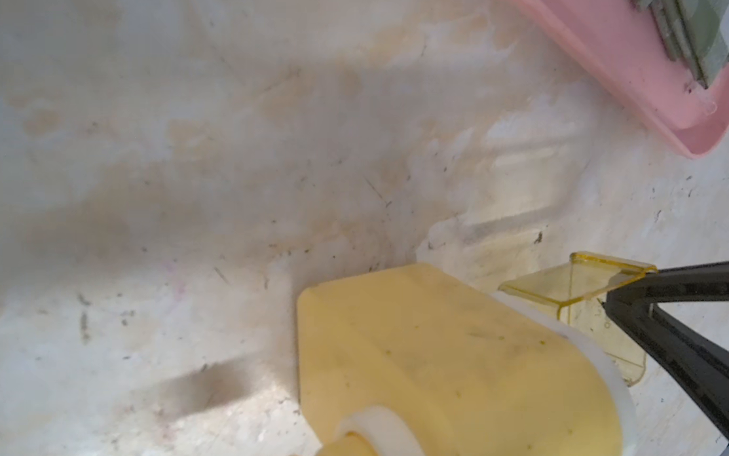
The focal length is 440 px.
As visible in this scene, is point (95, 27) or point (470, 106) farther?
point (470, 106)

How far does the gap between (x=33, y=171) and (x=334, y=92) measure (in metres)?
0.072

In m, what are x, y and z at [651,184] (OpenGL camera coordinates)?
(0.159, 0.022, -0.237)

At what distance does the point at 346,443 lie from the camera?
85 millimetres

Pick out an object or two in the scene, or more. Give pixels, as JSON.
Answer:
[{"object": "tray", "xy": [568, 294]}]

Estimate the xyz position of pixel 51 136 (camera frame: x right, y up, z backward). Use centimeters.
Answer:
(-6.4, 1.7, -9.6)

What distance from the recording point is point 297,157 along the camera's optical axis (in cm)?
12.6

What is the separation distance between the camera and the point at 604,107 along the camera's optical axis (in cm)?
19.6

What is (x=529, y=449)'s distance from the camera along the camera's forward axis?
0.083 metres

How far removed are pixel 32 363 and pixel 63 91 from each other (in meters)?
0.058

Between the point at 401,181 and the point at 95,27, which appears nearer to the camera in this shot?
the point at 95,27

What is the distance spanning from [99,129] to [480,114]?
0.378 feet

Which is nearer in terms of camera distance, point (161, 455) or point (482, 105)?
point (161, 455)

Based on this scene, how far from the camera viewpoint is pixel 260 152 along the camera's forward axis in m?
0.120

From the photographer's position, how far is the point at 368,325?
11.1 centimetres

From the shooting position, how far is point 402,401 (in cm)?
9.0

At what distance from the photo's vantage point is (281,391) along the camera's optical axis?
143mm

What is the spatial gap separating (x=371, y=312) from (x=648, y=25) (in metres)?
0.171
